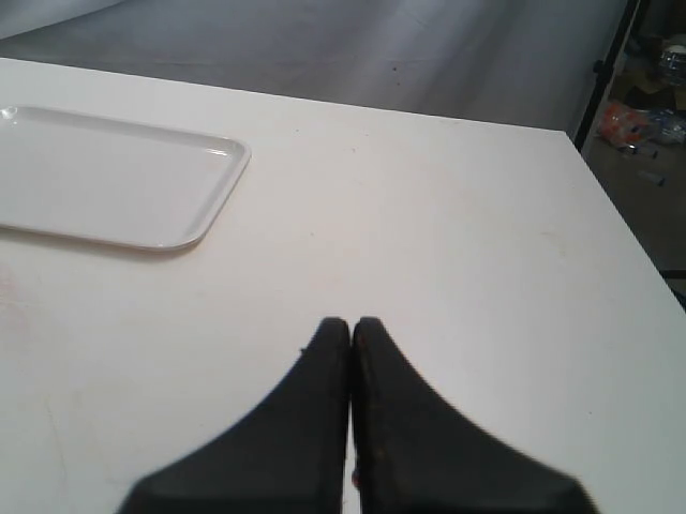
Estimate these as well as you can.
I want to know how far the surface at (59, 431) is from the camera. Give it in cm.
About 29.6 cm.
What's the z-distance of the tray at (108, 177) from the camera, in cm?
Close to 50.9 cm.
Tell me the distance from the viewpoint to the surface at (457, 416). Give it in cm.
It's 7.6 cm away.
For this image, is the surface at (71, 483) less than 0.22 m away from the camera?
No
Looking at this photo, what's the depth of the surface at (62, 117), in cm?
Looks like 58.6 cm.
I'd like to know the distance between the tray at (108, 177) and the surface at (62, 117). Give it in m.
They're about 0.136 m apart.
